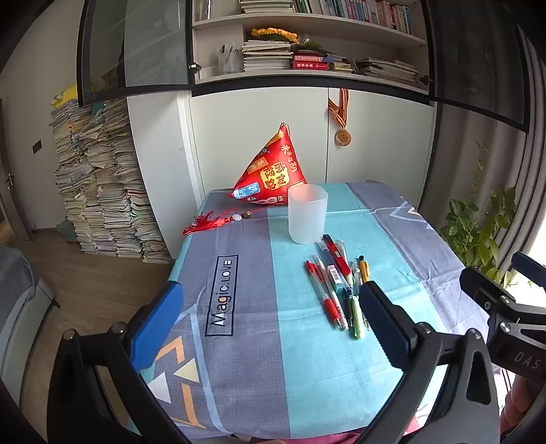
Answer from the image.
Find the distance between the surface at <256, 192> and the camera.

about 45.7 centimetres

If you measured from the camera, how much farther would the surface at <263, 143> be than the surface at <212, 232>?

about 31.7 centimetres

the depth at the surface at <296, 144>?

about 75.7 centimetres

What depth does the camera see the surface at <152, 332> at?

about 6.9 centimetres

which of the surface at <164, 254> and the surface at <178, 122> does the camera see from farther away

the surface at <164, 254>

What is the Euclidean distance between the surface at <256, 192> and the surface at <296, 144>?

about 39.7 centimetres

